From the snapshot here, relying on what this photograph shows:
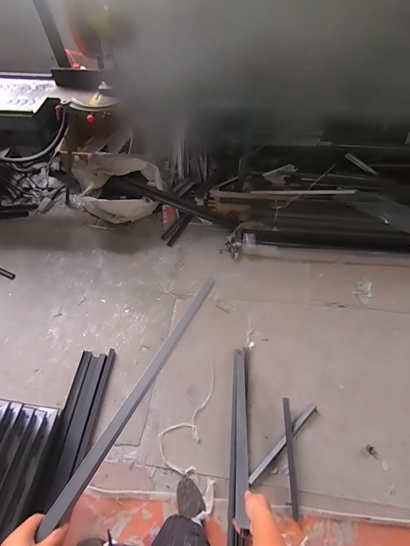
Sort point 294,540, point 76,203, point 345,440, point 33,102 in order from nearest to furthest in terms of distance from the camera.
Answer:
point 294,540 → point 345,440 → point 33,102 → point 76,203

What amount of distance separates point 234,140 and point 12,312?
193.0 cm

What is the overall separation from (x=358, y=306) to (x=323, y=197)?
0.72 m

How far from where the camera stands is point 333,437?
4.115ft

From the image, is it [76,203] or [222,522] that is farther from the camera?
[76,203]

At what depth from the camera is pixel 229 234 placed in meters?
1.75

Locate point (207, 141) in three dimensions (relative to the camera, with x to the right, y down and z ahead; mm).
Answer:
(19, -1042, 2148)

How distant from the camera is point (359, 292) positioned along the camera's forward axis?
1603 mm

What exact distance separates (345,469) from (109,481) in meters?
1.02

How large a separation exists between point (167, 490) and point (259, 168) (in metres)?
2.06

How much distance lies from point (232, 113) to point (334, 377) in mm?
1920

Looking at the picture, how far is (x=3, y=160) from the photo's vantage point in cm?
190.6

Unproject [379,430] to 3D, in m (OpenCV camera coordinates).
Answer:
(0.819, 0.742, 1.274)

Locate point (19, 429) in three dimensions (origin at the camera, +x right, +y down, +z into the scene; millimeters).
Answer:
(-688, 582, 1001)

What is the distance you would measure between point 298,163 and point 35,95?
70.22 inches

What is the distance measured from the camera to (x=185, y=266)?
169.2 centimetres

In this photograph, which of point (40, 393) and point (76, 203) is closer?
point (40, 393)

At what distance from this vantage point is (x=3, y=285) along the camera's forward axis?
64.87 inches

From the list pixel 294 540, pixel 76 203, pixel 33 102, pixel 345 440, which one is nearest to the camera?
pixel 294 540

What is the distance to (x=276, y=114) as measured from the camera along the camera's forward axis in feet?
6.46

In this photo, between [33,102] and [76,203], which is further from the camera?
[76,203]

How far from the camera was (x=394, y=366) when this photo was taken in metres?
1.41

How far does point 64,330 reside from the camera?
1.51 m
